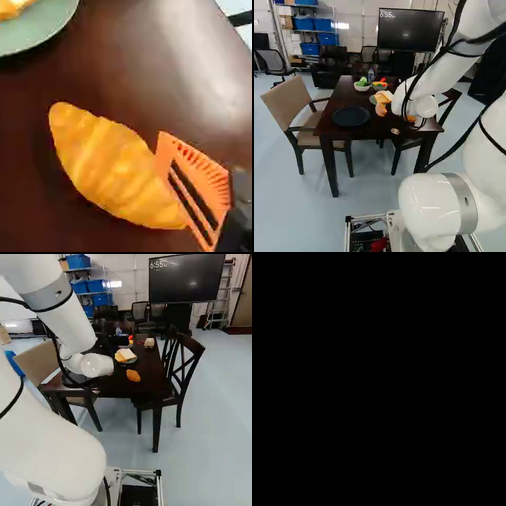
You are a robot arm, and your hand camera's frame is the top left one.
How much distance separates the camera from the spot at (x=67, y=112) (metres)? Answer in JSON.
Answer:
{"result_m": 0.275}
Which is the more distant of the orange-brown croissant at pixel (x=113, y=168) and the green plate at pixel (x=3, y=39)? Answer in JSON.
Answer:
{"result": "green plate"}
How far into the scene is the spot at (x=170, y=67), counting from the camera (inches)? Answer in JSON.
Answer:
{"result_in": 14.8}
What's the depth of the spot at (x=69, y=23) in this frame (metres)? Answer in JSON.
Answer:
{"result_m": 0.383}
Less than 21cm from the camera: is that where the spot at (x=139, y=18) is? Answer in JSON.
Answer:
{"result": false}
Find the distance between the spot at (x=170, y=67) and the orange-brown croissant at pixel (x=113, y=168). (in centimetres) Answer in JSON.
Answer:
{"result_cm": 17.5}
